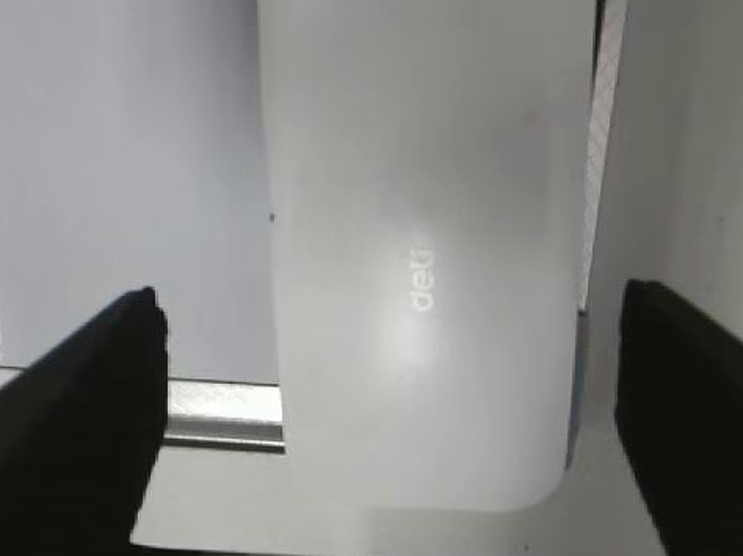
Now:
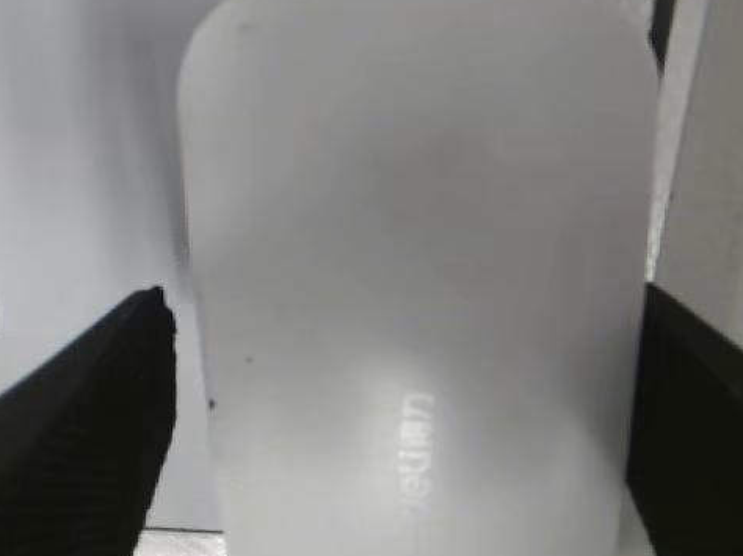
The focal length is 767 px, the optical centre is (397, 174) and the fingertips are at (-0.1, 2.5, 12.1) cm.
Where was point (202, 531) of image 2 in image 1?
[259, 385]
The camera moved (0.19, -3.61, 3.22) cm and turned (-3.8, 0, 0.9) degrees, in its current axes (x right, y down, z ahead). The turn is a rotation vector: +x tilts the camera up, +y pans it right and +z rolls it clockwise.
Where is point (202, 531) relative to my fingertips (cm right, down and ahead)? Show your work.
Same point in image 1: (259, 385)
Lens distortion: small
Corrected for the turn = (259, 385) rotated by (3.8, 0, -0.9) degrees = (264, 333)
Shift in y = 333 - 531 = -198 px
Pixels from centre = 333 - 174 = 159 px
Depth = (focal length × move down - pixels from centre × move ahead) / shift = (767 × (-3.61) - 159 × 3.22) / (-198) = (-2768.87 - 511.98) / (-198) = -3280.85 / (-198) = 16.6 cm
Right of the camera = (x - centre x) × depth / focal length = (202 - 397) × 16.6 / 767 = -4.2 cm
Down from the camera = (y - centre y) × depth / focal length = (531 - 174) × 16.6 / 767 = 7.7 cm
Offset = (right, down, depth) - fingertips = (-4.2, 7.7, 16.6) - (-0.1, 2.5, 12.1) = (-4.1, 5.2, 4.5) cm
If I closed now, would that point be between the fingertips? no
